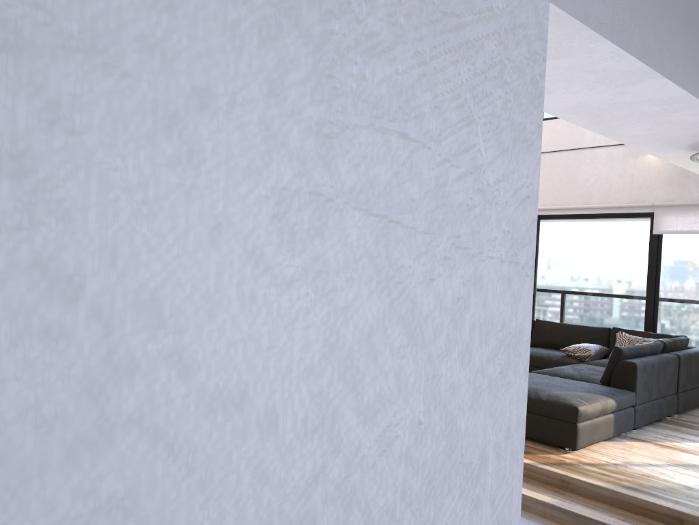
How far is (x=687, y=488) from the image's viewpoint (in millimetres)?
3747

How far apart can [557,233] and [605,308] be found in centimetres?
116

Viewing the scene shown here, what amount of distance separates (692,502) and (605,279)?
435 cm

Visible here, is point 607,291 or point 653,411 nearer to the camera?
point 653,411

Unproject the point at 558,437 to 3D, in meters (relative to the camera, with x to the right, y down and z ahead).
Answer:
(1.52, 1.20, 4.41)

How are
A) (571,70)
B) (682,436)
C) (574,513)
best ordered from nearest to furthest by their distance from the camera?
(571,70) < (574,513) < (682,436)

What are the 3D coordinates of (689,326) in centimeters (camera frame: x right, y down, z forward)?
(382, 61, 679)

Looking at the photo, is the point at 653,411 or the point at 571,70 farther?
the point at 653,411

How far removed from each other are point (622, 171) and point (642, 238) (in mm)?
846

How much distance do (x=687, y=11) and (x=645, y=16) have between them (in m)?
0.42

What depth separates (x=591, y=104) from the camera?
2.72m

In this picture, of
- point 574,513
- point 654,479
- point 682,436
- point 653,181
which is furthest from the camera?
point 653,181

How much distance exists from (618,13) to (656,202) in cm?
568

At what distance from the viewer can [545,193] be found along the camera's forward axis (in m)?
8.04

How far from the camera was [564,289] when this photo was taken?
25.9ft

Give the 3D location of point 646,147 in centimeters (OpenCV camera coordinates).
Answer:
(174, -73, 355)

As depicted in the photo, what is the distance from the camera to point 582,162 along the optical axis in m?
7.67

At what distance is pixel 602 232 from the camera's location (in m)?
7.55

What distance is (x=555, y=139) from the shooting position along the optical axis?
7.96m

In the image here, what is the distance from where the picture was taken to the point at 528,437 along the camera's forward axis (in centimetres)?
460

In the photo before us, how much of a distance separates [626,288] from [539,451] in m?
3.73

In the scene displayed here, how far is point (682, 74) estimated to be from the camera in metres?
2.42
